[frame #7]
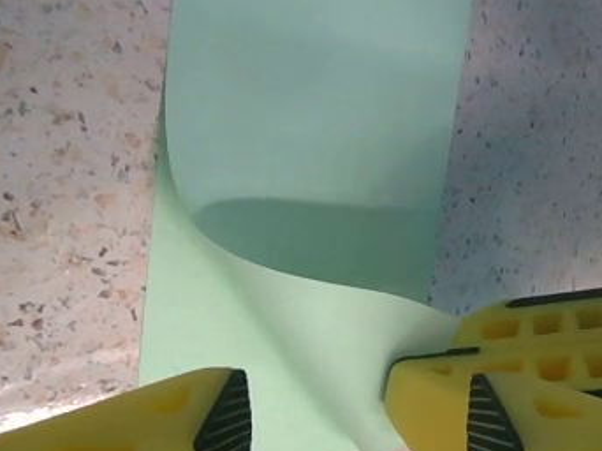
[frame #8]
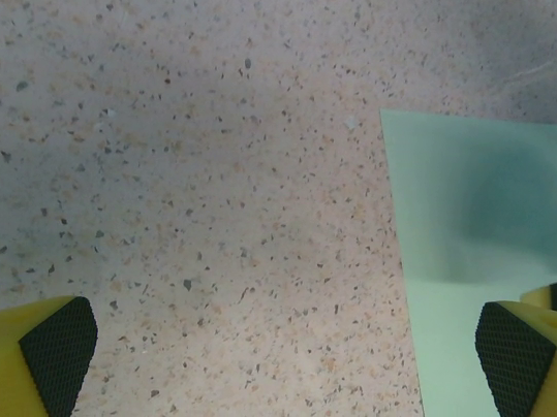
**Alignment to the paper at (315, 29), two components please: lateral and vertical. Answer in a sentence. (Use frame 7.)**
Move the gripper 13 mm left and 17 mm up.

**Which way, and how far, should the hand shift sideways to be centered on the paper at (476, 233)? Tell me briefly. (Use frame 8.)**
Estimate: 119 mm right.

